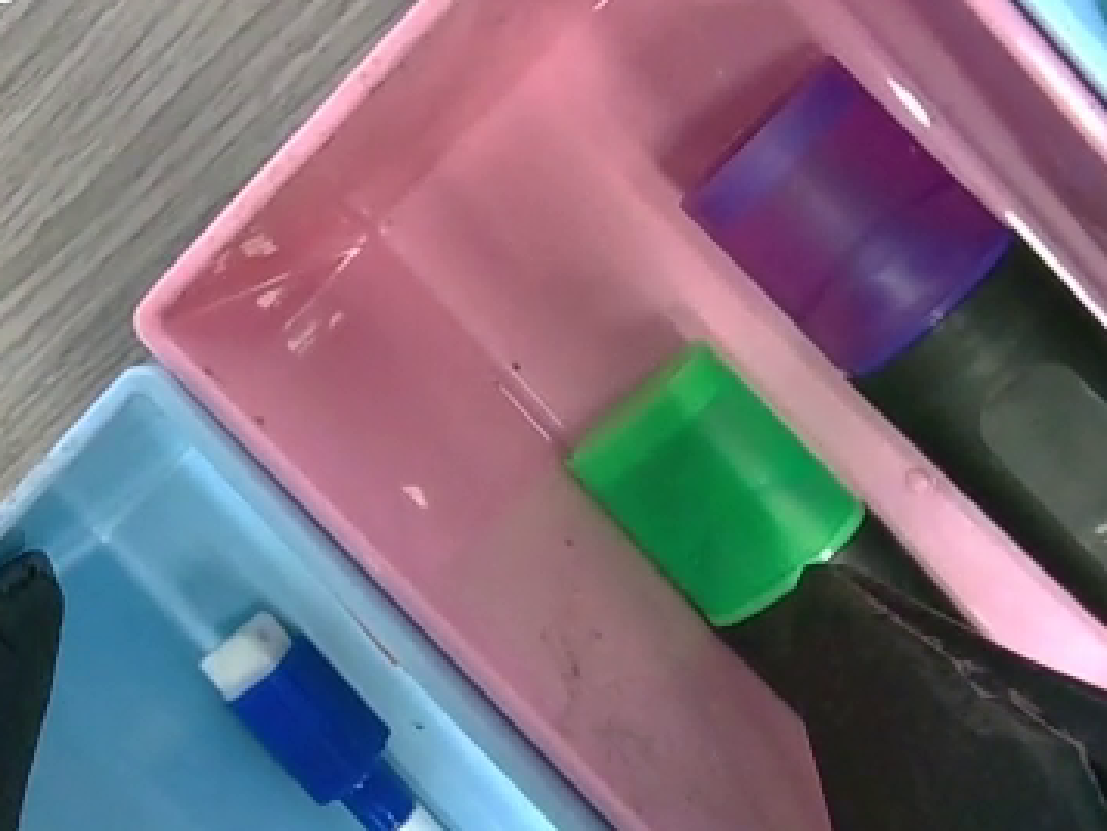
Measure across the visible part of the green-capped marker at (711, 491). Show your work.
Actual size ≈ 2.6 cm
Edge pixels: (645, 555), (784, 423)
Size in the image = √((784 - 645)² + (555 - 423)²) = 192 px
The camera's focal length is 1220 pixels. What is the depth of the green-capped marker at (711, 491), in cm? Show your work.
Distance = focal length · actual size / size in the image = 1220 · 2.6 / 192 = 16.5 cm
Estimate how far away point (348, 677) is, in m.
0.200
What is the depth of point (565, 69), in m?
0.167
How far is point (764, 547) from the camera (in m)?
0.165
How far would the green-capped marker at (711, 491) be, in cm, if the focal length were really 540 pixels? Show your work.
Distance = focal length · actual size / size in the image = 540 · 2.6 / 192 = 7.3 cm
